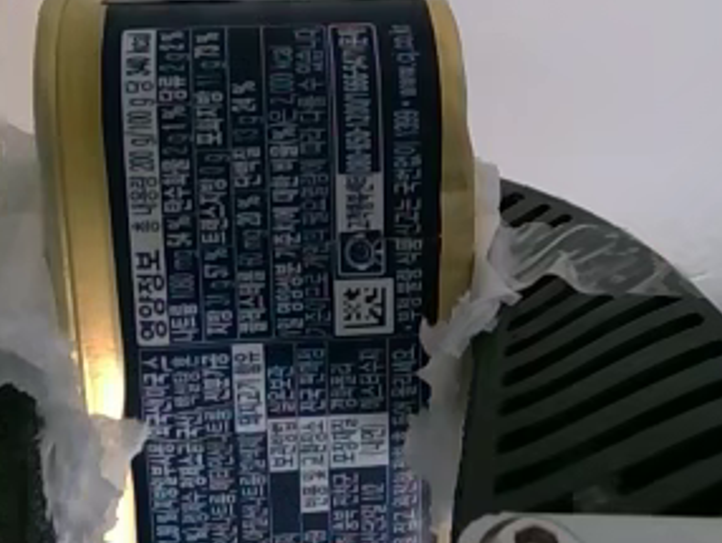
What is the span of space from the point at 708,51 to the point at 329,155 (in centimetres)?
82.3

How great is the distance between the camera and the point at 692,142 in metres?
1.032

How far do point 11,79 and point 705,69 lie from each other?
597mm

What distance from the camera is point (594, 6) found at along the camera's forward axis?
79.3 cm

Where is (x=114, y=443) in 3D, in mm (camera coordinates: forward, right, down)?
(109, -27, 19)

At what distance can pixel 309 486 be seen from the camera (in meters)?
0.115

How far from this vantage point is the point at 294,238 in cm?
10.6

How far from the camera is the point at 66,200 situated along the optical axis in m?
0.102

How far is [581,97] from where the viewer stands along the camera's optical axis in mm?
961

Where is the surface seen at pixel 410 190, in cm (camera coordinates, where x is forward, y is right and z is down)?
(10.6, 0.5, -0.9)

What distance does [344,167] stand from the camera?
0.104m

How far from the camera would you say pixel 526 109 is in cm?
100.7

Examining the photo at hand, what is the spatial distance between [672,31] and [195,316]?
79.2 centimetres

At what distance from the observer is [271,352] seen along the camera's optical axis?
109mm

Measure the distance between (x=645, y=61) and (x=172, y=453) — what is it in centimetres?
83.6

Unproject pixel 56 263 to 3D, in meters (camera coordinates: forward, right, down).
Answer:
(0.104, -0.032, -0.001)
